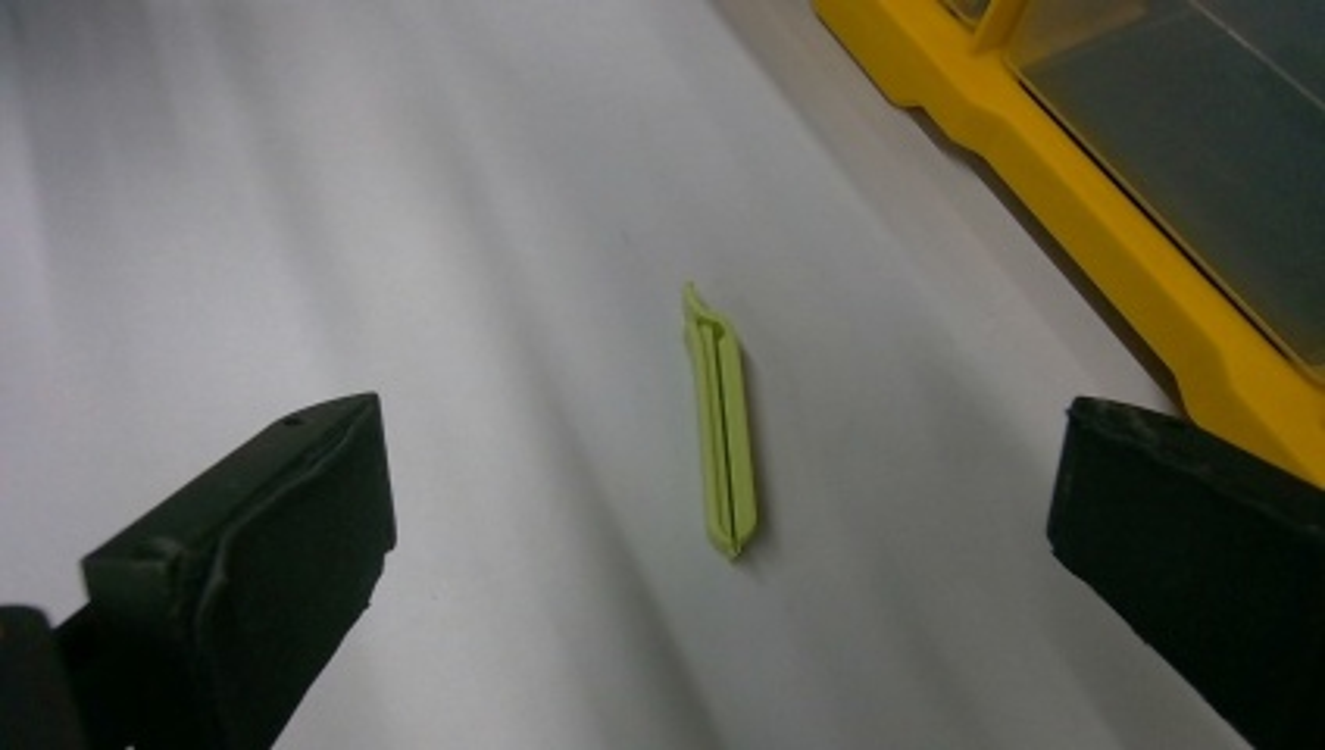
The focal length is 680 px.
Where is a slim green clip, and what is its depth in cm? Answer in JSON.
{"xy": [720, 426], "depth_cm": 15.4}
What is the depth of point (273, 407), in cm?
16.8
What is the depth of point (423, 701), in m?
0.139
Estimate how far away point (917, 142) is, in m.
0.207
